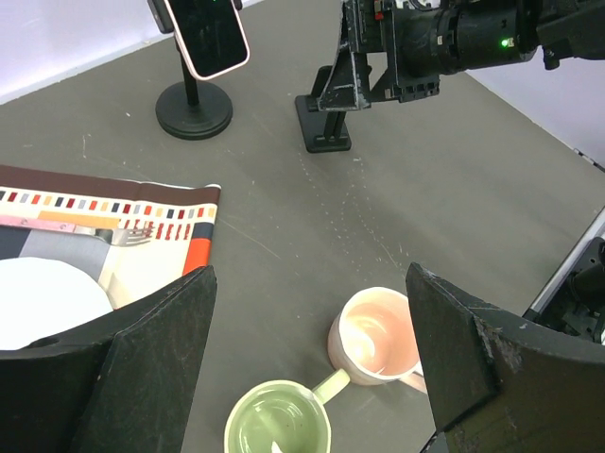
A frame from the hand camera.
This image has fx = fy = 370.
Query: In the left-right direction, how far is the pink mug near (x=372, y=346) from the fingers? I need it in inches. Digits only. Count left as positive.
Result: -2.9
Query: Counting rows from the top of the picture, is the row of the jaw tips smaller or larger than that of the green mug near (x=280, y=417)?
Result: smaller
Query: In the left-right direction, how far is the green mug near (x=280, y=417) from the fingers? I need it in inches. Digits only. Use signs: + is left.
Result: 1.1
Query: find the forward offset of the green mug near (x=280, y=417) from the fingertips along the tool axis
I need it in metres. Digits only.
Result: 0.010
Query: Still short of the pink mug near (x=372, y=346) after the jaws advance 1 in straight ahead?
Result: yes
